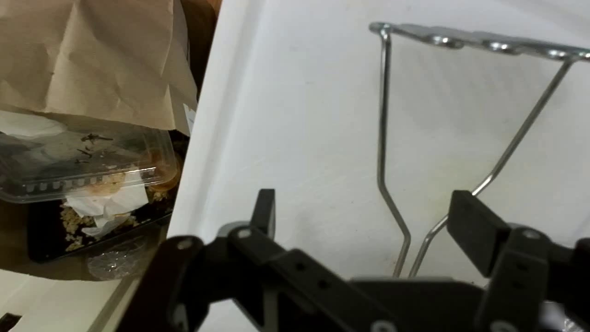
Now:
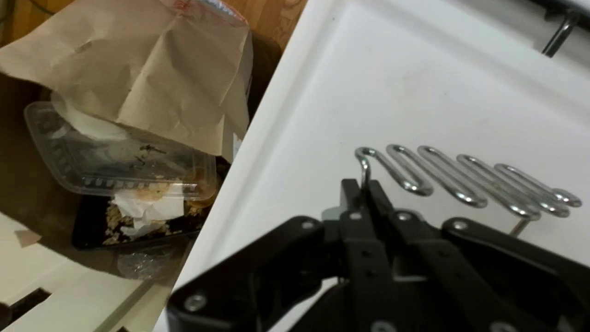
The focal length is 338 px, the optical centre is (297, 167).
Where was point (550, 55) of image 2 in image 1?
out of view
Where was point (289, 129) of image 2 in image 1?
[250, 77]
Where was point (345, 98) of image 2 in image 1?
[306, 30]
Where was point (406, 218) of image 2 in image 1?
on the gripper
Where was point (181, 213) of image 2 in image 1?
[146, 200]
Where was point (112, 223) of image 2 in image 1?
[71, 228]
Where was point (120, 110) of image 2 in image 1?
[46, 98]
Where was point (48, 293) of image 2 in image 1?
[18, 317]
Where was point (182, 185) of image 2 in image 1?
[139, 171]
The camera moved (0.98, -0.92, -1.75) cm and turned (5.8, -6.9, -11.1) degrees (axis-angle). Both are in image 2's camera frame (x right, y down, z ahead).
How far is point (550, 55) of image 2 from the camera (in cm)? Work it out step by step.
Same point in image 1: out of view, so can't triangulate
Estimated depth ~ 18.6 cm
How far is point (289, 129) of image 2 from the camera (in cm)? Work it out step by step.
Same point in image 1: (250, 77)
Lens distortion: small
Without the rotation = (250, 77) rotated by (-5.8, 6.9, 11.1) degrees = (306, 110)
Disparity in y = 110 - 129 = -19 px
Pixels from centre = 110 - 167 = -57 px
Depth = (focal length * move down - pixels from centre * move ahead) / disparity = (338 * (-0.92) - (-57) * (-1.75)) / (-19) = (-310.96 - 99.75) / (-19) = -410.71 / (-19) = 21.6 cm
